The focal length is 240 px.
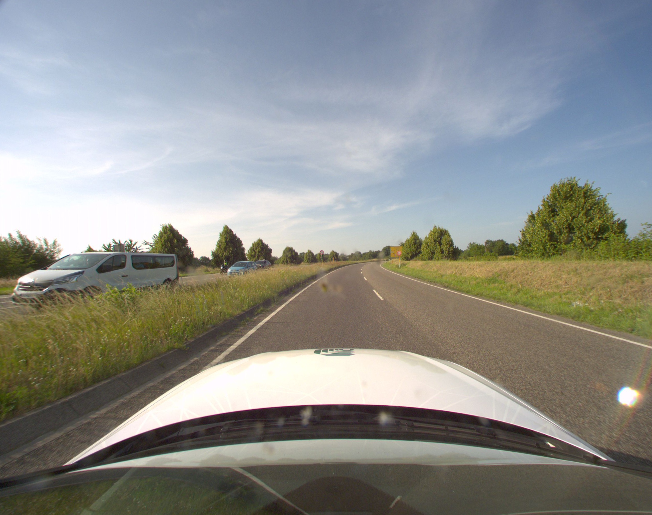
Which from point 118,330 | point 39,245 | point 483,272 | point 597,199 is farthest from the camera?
point 39,245

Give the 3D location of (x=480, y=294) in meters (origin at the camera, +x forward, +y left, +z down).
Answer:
(10.47, -6.42, 1.61)

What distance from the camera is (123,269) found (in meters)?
9.21

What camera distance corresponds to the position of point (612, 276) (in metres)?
7.54

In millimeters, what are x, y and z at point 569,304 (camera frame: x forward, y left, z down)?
(7329, -7178, 1426)

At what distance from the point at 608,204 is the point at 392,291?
14940 millimetres

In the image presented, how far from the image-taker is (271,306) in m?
8.16

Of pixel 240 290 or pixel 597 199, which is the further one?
pixel 597 199

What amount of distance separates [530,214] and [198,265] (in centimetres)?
5565

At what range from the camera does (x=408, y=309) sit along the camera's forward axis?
7356mm

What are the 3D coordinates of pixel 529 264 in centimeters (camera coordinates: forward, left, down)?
(1163, -946, 41)

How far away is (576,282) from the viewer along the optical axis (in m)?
8.48

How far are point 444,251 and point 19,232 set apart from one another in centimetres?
5714

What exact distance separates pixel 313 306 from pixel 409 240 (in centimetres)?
4308

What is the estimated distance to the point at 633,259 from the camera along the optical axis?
903 cm

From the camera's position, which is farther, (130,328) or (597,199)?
(597,199)

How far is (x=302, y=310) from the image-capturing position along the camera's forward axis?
7.48 meters

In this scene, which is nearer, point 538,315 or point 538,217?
point 538,315

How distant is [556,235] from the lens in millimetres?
15885

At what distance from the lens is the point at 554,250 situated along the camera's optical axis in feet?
50.9

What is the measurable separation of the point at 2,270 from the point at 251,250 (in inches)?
1717

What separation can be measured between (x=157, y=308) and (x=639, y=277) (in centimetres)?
1234

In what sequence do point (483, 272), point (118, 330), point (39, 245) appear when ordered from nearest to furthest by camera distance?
1. point (118, 330)
2. point (483, 272)
3. point (39, 245)
